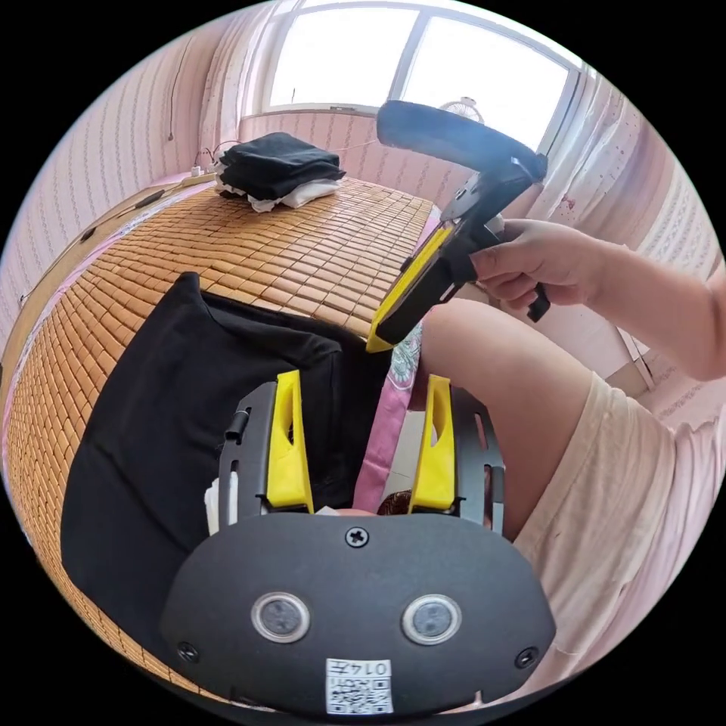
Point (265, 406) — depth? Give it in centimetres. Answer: 8.9 cm
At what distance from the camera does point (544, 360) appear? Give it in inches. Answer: 5.8 in
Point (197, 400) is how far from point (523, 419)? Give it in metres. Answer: 0.298 m
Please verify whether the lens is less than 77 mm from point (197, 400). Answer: Nope
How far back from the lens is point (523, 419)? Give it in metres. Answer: 0.140 m
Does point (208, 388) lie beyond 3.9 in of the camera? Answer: Yep
